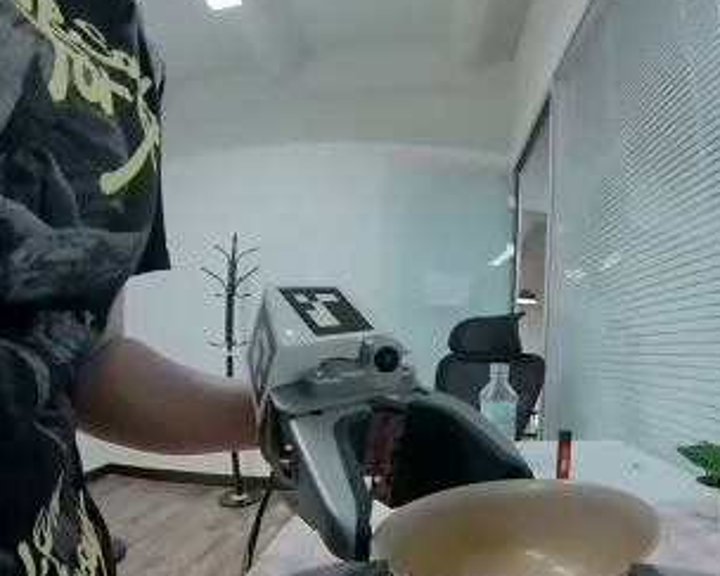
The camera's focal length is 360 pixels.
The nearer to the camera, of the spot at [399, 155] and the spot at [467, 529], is the spot at [467, 529].
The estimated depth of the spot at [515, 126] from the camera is 2452 millimetres.
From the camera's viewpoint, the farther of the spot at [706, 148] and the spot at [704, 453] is the spot at [706, 148].
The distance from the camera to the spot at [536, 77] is 1892 millimetres.
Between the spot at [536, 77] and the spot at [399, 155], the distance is 1080 millimetres.
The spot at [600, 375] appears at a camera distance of 810 millimetres.
